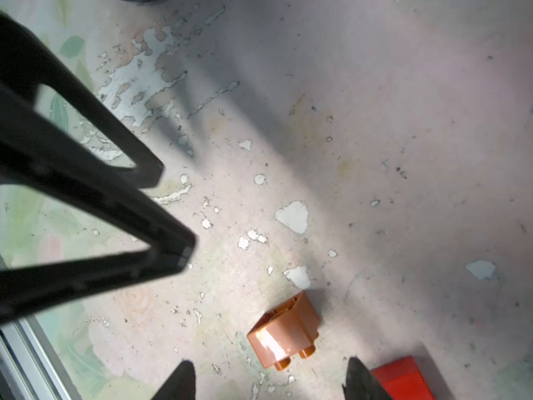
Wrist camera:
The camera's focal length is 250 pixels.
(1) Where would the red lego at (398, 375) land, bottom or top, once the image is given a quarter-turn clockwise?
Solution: bottom
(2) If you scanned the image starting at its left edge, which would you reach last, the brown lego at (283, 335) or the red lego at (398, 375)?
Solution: the red lego
